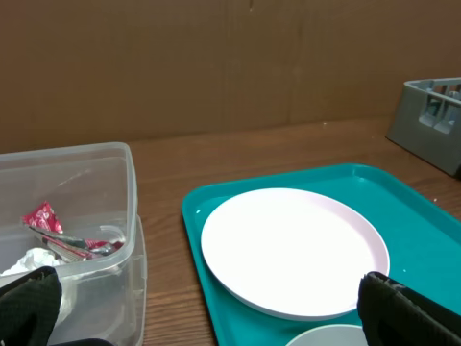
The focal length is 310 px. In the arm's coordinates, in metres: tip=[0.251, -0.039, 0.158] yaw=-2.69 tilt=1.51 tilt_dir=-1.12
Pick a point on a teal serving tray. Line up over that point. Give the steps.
Teal serving tray: pixel (450, 264)
Where the gripper would land: below the image
Error right in the image ~ 0.246 m
Error up in the image ~ 0.164 m
Image right, in the arm's axes = (cos(yaw), sin(yaw)) = (cos(-2.69), sin(-2.69)) = (-0.900, -0.436)
Image up, in the arm's axes = (-sin(yaw), cos(yaw)) = (0.436, -0.900)
Move = error right * image right + error up * image up = 0.246 * (-0.900, -0.436) + 0.164 * (0.436, -0.900) = (-0.150, -0.255) m
New position = tip + move = (0.251, -0.039) + (-0.150, -0.255) = (0.101, -0.294) m
Distance to move = sqrt((-0.150)**2 + (-0.255)**2) = 0.296 m
Lined up before moving (within 0.02 m)? 0.296 >= 0.02, so no
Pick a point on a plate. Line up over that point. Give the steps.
Plate: pixel (292, 248)
Where the gripper would land: below the image
Error right in the image ~ 0.089 m
Error up in the image ~ 0.187 m
Image right, in the arm's axes = (cos(yaw), sin(yaw)) = (cos(-2.69), sin(-2.69)) = (-0.900, -0.436)
Image up, in the arm's axes = (-sin(yaw), cos(yaw)) = (0.436, -0.900)
Move = error right * image right + error up * image up = 0.089 * (-0.900, -0.436) + 0.187 * (0.436, -0.900) = (0.001, -0.207) m
New position = tip + move = (0.251, -0.039) + (0.001, -0.207) = (0.252, -0.246) m
Distance to move = sqrt(0.001**2 + (-0.207)**2) = 0.207 m
Lined up before moving (within 0.02 m)? 0.207 >= 0.02, so no
